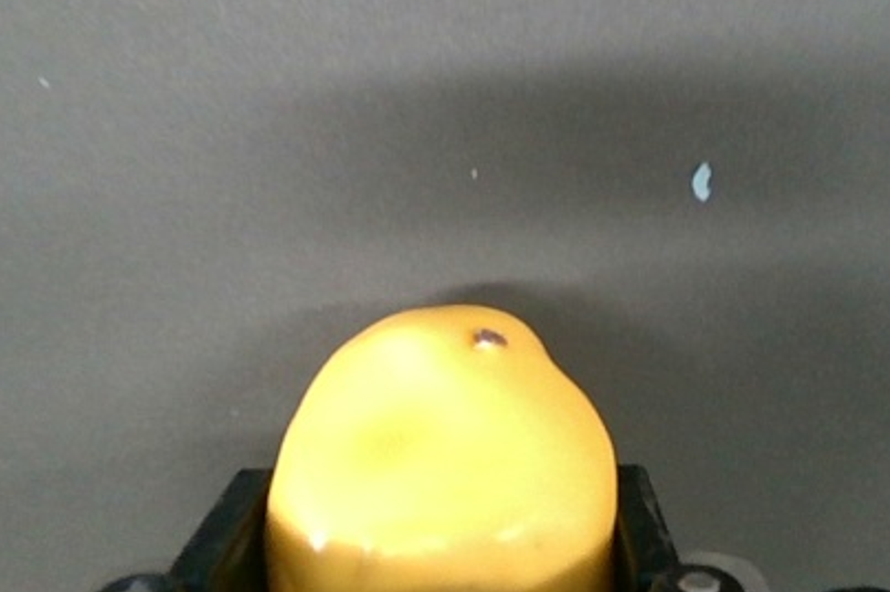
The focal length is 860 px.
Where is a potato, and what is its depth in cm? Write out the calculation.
Position in the image: (442, 456)
Edges: (268, 523), (615, 523)
Span in pixels = 615 - 268 = 347 px
Actual span ~ 5.2 cm
Depth = focal length * actual span / span in pixels = 860 * 5.2 / 347 = 12.9 cm
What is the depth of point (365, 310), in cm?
17.0
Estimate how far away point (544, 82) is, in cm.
15.9
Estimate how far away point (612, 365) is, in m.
0.173
